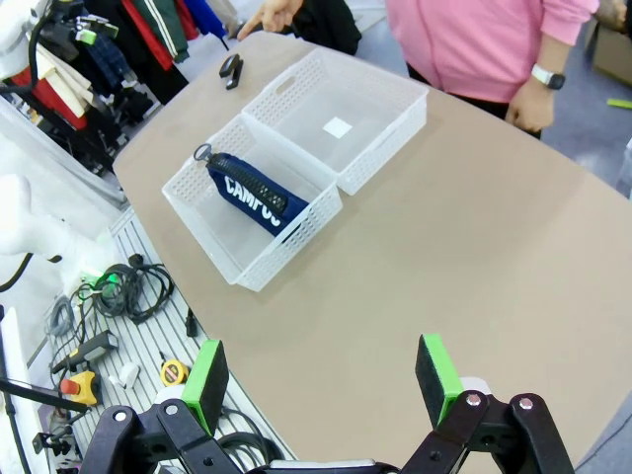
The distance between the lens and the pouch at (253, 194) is 21 inches.
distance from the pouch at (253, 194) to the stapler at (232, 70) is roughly 18 inches
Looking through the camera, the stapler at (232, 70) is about 32 inches away.
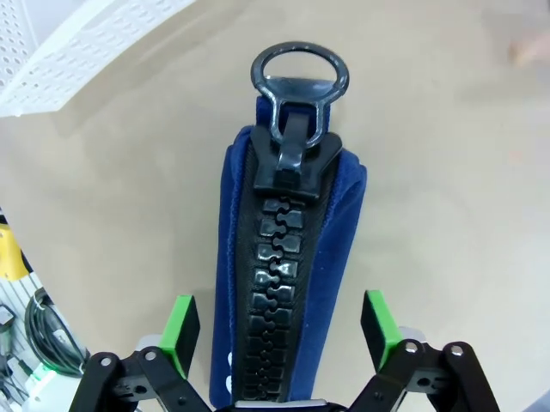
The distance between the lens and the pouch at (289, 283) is 4 inches.
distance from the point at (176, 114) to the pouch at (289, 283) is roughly 5 inches
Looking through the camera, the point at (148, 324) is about 8 inches away.
